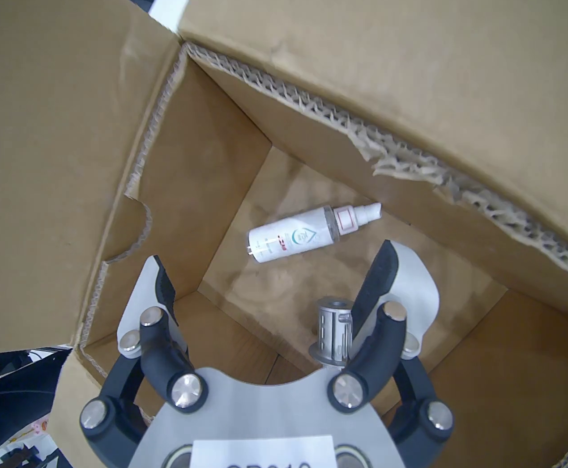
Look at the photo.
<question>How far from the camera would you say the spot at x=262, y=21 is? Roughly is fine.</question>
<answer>8 centimeters</answer>
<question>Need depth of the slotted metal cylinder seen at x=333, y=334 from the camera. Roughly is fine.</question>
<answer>21 centimeters</answer>
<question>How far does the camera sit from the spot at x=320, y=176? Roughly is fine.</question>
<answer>24 centimeters</answer>
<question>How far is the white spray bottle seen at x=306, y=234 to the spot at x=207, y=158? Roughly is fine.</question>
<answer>11 centimeters</answer>
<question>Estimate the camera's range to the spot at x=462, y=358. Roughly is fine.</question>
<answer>21 centimeters</answer>
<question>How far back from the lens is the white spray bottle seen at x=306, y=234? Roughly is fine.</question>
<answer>21 centimeters</answer>
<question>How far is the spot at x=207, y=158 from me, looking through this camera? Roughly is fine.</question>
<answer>16 centimeters</answer>
